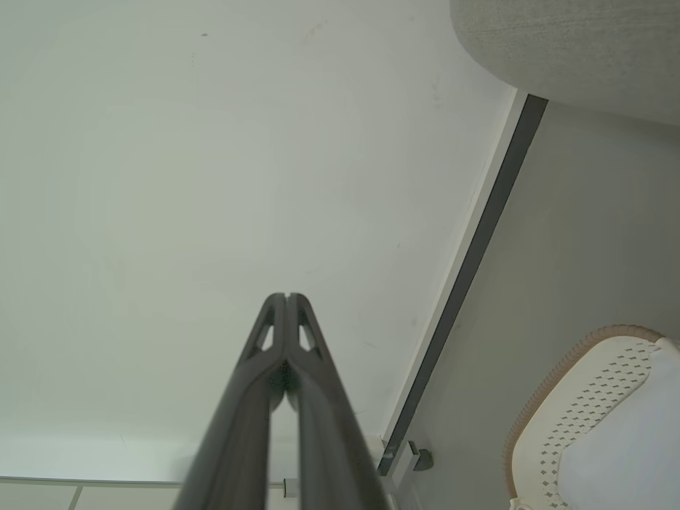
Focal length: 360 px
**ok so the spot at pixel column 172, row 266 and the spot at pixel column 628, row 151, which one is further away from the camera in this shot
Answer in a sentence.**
The more distant is the spot at pixel column 172, row 266.

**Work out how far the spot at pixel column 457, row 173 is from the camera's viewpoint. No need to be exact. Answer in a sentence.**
The depth is 72 cm.

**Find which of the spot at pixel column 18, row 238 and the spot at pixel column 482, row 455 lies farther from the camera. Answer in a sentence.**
I'd go with the spot at pixel column 482, row 455.

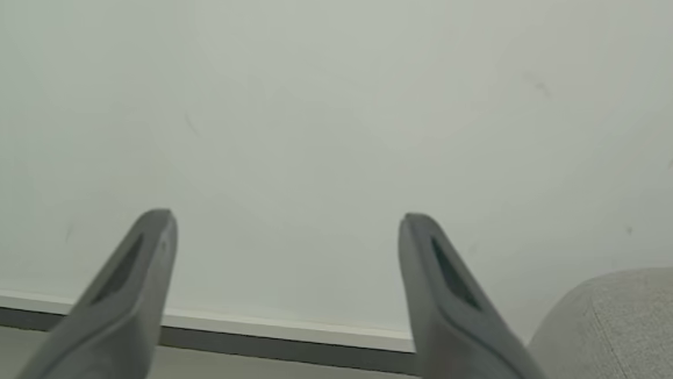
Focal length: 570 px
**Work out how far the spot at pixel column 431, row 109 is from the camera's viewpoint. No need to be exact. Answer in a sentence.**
The depth is 68 cm.

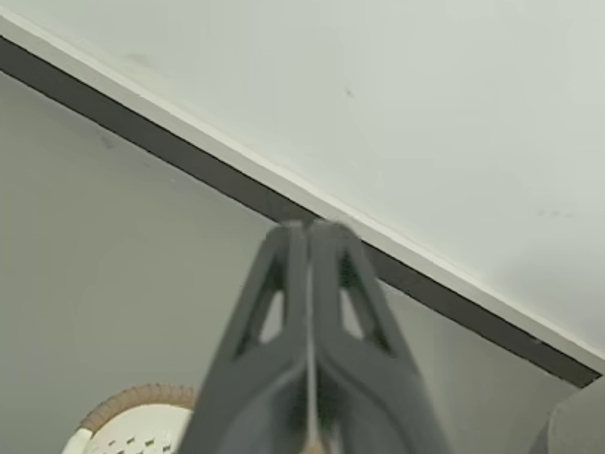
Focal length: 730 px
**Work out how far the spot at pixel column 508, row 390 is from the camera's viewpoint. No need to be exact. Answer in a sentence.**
The depth is 93 cm.

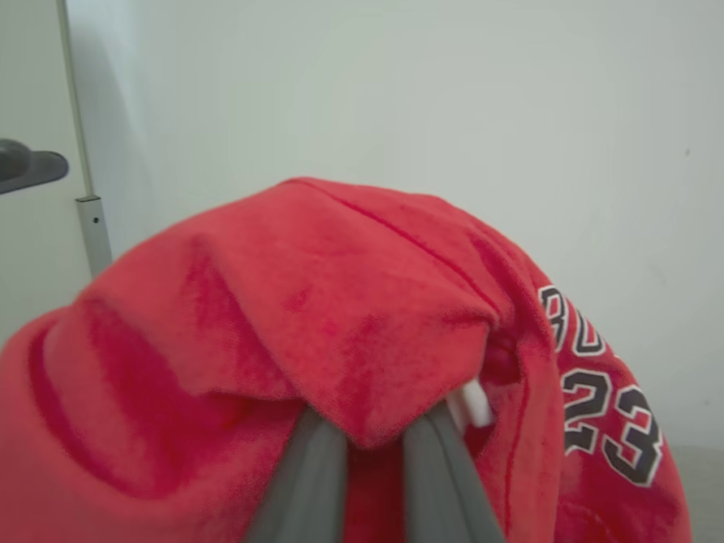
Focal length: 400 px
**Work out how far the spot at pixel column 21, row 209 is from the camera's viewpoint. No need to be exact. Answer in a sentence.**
The depth is 71 cm.

